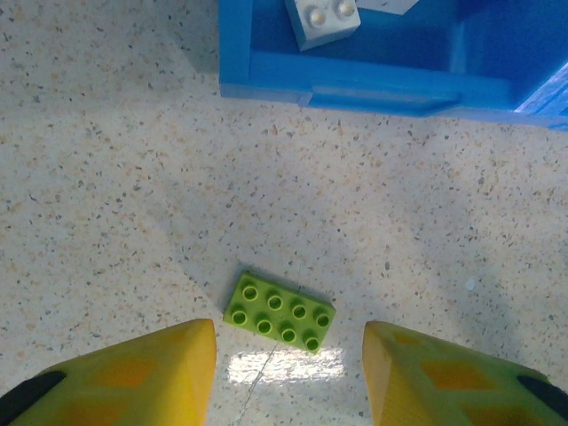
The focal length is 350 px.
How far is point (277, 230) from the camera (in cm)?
21.3
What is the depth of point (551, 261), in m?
0.245
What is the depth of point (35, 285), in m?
0.196
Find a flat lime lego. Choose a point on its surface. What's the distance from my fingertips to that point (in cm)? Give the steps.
Where the fingertips would meet: at (288, 339), depth ~ 9.3 cm
Flat lime lego: at (280, 312), depth ~ 20.8 cm
Ahead = object depth - fingertip depth = 20.8 - 9.3 = 11.5 cm
Right of the fingertips ~ -0.4 cm
Down from the fingertips ~ 2.6 cm
Straight-line distance = sqrt(ahead**2 + right**2 + down**2) = sqrt(11.5**2 + (-0.4)**2 + 2.6**2) = 11.8 cm
